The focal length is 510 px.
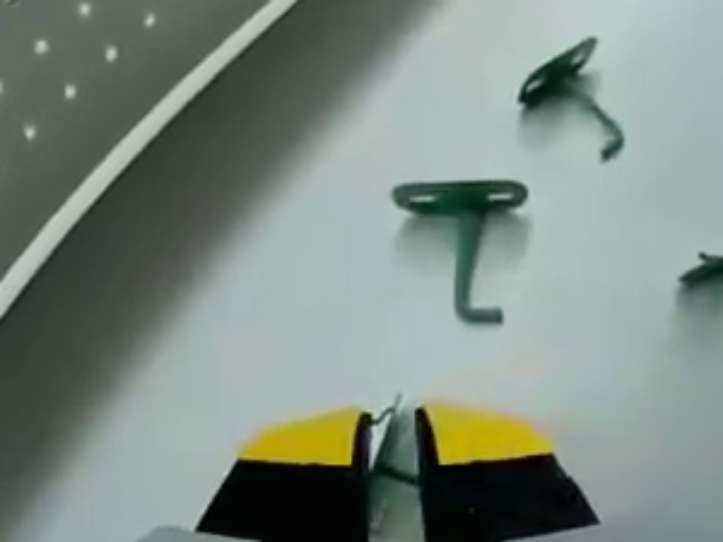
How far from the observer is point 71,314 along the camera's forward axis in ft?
0.63

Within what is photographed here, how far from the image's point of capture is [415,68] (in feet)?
0.72

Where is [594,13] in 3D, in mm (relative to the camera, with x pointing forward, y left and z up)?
(214, -118, 125)

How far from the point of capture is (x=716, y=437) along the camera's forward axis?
11.8cm

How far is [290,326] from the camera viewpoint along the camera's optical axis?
17.0 cm

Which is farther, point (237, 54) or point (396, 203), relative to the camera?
point (237, 54)

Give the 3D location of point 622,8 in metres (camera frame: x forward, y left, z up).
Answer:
(0.211, -0.135, 0.129)

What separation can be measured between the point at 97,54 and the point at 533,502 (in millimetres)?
227

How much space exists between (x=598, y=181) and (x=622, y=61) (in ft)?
0.24

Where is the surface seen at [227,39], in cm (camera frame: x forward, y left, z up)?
(24.9, 7.4, 12.2)

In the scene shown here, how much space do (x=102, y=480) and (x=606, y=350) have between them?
0.17 meters

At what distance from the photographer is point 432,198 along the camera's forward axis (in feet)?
0.54

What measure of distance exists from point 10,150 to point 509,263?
0.663 ft

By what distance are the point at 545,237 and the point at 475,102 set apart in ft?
0.23

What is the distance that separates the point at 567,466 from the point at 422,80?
167 mm

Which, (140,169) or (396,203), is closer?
(396,203)

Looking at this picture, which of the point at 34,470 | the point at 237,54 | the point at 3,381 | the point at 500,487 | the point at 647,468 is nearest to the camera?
the point at 500,487

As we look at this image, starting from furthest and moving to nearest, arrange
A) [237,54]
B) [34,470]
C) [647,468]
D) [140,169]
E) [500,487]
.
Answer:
[237,54], [140,169], [34,470], [647,468], [500,487]

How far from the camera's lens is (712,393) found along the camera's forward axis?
0.406ft

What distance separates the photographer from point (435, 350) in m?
0.15

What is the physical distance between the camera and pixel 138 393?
16.8cm

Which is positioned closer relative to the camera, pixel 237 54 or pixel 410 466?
pixel 410 466

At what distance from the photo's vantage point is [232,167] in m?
0.21
